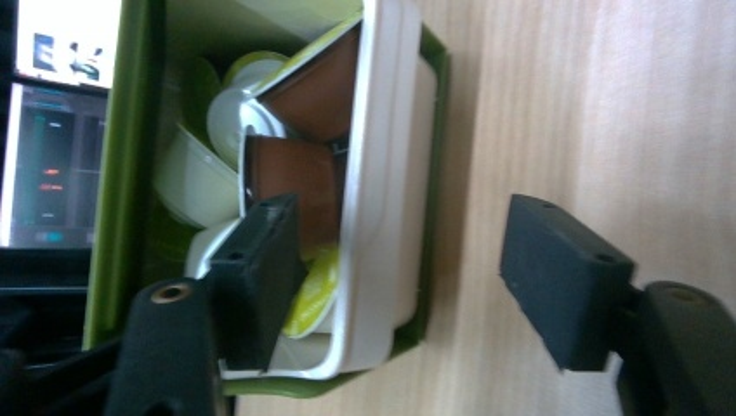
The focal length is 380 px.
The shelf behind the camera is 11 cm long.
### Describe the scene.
A green and white container holding several brown and pale capsule-like cups sits on a light wood-grain surface. Two dark gripper fingers reach in from the bottom, one over the container and one to its right. Part of what looks like a lit screen shows at the left edge.

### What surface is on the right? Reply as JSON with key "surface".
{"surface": "light wood-grain tabletop"}

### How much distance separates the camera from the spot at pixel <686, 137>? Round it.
10 centimeters

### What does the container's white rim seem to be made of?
Smooth, glossy plastic

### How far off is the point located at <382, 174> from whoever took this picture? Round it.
12 centimeters

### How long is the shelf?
The shelf is 11 cm long.

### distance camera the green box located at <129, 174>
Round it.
12 centimeters

